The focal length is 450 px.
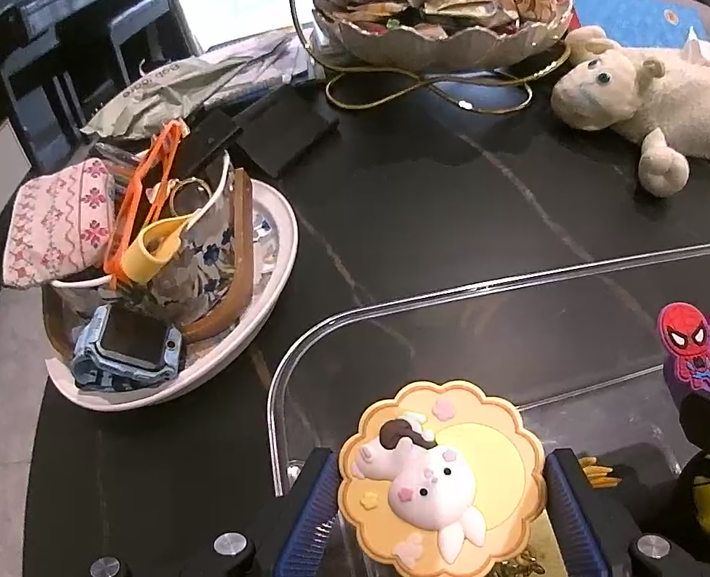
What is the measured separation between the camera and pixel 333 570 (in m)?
0.180

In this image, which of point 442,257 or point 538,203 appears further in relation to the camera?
point 538,203

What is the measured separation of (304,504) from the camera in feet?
0.300

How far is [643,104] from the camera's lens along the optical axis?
0.332 metres

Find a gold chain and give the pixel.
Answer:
[517, 568]

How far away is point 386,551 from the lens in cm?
9.9

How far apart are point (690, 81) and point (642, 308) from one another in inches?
10.36

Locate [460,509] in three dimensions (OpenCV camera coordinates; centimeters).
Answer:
(2.5, 5.5, 10.0)

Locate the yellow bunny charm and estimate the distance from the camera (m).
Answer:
(440,481), 0.104 m

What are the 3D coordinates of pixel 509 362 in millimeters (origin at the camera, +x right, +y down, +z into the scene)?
(86, 41, 236)

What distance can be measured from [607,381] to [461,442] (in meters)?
0.153

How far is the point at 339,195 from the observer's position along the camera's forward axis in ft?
1.186

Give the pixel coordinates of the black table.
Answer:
[440,201]

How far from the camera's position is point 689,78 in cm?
30.9

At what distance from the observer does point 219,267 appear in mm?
271

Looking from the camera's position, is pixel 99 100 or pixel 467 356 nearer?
pixel 467 356

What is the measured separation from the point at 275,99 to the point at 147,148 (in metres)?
0.144

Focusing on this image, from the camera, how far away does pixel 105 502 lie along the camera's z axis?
21.7 centimetres

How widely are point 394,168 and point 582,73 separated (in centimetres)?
20.5

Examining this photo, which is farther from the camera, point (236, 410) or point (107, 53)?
point (107, 53)
